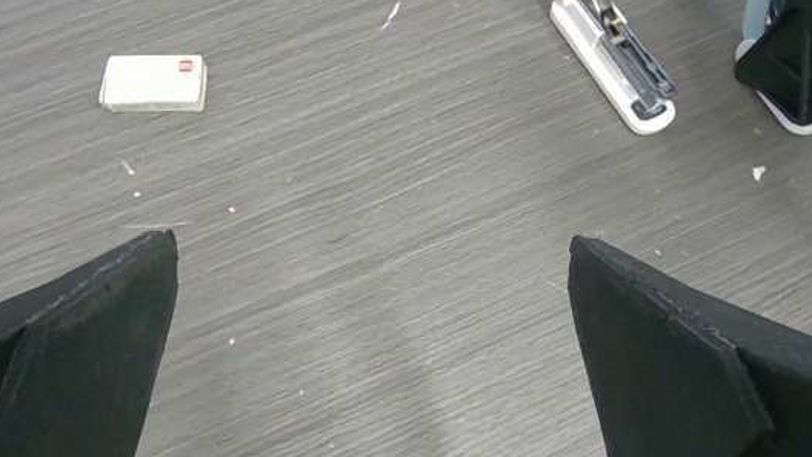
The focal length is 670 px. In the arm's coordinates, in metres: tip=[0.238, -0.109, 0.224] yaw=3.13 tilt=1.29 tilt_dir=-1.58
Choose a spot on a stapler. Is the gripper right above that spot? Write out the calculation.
Stapler: at (629, 76)
Where the gripper would land: (373, 369)
Offset right in the image ≈ 0.147 m
Offset up in the image ≈ 0.161 m
Image right, in the arm's axes = (cos(yaw), sin(yaw)) = (cos(3.13), sin(3.13)) = (-1.000, 0.012)
Image up, in the arm's axes = (-sin(yaw), cos(yaw)) = (-0.012, -1.000)
Move = offset right · image right + offset up · image up = 0.147 · (-1.000, 0.012) + 0.161 · (-0.012, -1.000) = (-0.149, -0.159) m
Goal = tip + move = (0.238, -0.109) + (-0.149, -0.159) = (0.089, -0.268) m
Distance to move = √((-0.149)² + (-0.159)²) = 0.218 m
Lined up (within 0.02 m)? 0.218 ≥ 0.02, so no
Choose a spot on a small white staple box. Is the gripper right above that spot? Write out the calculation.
Small white staple box: at (149, 80)
Where the gripper would land: (373, 369)
Offset right in the image ≈ -0.132 m
Offset up in the image ≈ 0.159 m
Image right, in the arm's axes = (cos(yaw), sin(yaw)) = (cos(3.13), sin(3.13)) = (-1.000, 0.012)
Image up, in the arm's axes = (-sin(yaw), cos(yaw)) = (-0.012, -1.000)
Move = offset right · image right + offset up · image up = -0.132 · (-1.000, 0.012) + 0.159 · (-0.012, -1.000) = (0.130, -0.161) m
Goal = tip + move = (0.238, -0.109) + (0.130, -0.161) = (0.368, -0.270) m
Distance to move = √(0.130² + (-0.161)²) = 0.207 m
Lined up (within 0.02 m)? 0.207 ≥ 0.02, so no
